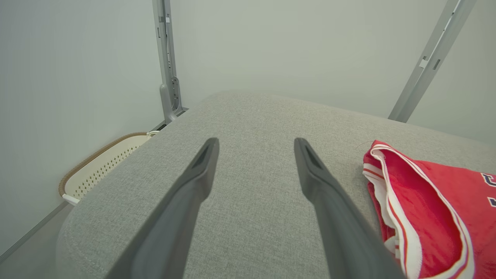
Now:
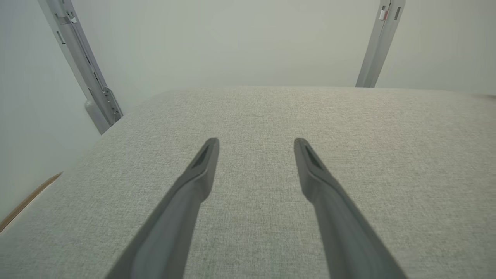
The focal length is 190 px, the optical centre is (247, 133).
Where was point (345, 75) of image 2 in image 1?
[379, 108]
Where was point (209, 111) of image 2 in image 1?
[268, 109]
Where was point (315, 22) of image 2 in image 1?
[361, 58]
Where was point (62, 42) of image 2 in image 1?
[158, 36]
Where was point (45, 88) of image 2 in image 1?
[140, 68]
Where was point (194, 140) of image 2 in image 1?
[259, 126]
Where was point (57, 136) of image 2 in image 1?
[137, 105]
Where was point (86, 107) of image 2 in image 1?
[161, 88]
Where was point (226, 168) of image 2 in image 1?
[281, 146]
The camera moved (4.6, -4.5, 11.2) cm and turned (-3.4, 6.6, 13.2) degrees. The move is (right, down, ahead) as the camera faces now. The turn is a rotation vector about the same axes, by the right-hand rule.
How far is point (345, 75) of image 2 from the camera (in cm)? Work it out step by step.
Same point in image 1: (379, 108)
Lens distortion: small
With the camera's turn undone = (379, 108) rotated by (3.4, -6.6, -13.2) degrees = (341, 73)
Disparity in x = 341 - 345 = -4 px, too small to triangulate
Depth by eye ≈ 66.1 cm
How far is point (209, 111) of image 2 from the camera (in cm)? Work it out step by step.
Same point in image 1: (268, 109)
Lens distortion: small
With the camera's turn undone = (268, 109) rotated by (3.4, -6.6, -13.2) degrees = (239, 96)
Disparity in x = 239 - 209 = 30 px
Pixels from centre = 239 - 247 = -8 px
Depth = (focal length * move right - pixels from centre * move ahead) / disparity = (190 * 4.6 - (-8) * 11.2) / 30 = (874 - (-89.6)) / 30 = 963.6 / 30 = 32.1 cm
